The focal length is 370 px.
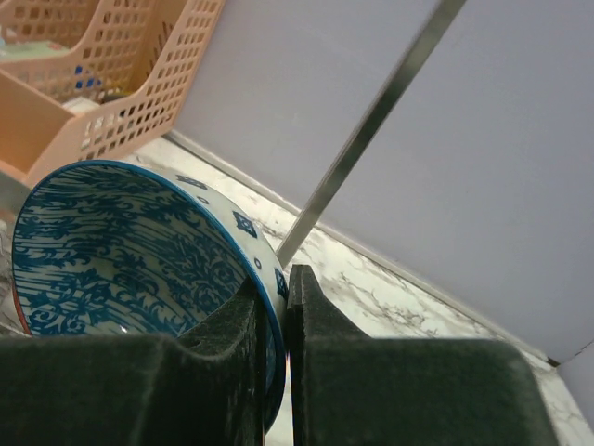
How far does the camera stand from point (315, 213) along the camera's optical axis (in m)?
0.22

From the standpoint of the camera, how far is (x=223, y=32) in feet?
1.66

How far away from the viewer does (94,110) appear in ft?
1.10

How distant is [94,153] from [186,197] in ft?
1.10

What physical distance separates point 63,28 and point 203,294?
49.5 centimetres

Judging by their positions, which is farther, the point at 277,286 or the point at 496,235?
the point at 496,235

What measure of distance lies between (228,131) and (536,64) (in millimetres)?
439

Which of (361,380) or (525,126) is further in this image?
(525,126)

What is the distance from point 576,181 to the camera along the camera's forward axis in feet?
1.77

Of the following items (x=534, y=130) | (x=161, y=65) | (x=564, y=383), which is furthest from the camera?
(x=564, y=383)

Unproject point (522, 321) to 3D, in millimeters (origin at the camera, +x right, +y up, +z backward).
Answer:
(413, -177, -667)

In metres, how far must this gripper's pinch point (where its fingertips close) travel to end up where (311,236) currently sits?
0.41

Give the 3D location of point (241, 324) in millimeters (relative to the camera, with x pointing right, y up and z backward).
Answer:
(-13, -23, -85)

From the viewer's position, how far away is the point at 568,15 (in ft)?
1.47

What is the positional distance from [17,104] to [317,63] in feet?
1.17

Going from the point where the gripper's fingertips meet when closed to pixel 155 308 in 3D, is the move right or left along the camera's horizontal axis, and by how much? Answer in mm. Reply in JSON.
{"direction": "left", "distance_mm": 62}

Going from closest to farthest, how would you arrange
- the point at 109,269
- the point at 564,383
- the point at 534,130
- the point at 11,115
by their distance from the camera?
the point at 109,269
the point at 11,115
the point at 534,130
the point at 564,383

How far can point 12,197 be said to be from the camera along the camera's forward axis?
24.8cm

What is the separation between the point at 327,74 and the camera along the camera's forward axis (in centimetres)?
51.5

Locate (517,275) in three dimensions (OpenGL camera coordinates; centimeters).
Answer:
(37.7, -8.7, -62.5)

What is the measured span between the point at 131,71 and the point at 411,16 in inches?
15.68

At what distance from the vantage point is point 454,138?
1.751 feet

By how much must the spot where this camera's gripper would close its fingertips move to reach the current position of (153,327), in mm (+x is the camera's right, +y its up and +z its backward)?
(-63, -31, -26)

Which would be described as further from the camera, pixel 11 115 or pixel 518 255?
pixel 518 255

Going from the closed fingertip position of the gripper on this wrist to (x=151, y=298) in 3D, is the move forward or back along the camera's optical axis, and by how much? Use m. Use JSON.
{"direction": "forward", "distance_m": 0.026}

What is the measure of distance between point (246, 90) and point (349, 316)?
35.2 cm

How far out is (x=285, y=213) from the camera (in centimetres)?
56.4
